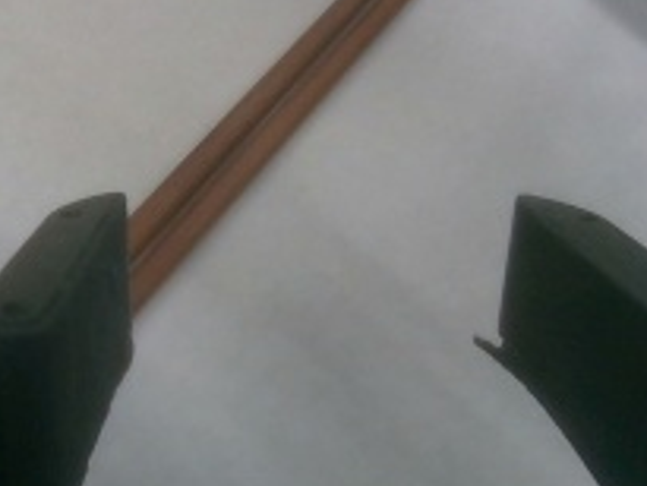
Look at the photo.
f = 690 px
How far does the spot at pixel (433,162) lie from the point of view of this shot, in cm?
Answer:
16.5cm.
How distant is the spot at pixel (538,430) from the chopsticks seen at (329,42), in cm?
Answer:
10.0cm.
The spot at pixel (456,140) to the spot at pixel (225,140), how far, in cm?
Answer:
5.5cm.
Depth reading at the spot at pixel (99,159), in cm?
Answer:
15.2cm.
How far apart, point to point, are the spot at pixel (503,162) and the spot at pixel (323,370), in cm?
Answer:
6.5cm.
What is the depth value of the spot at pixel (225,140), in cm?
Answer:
15.6cm.
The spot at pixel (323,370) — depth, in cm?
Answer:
15.4cm.
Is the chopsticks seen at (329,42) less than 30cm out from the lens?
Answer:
Yep.
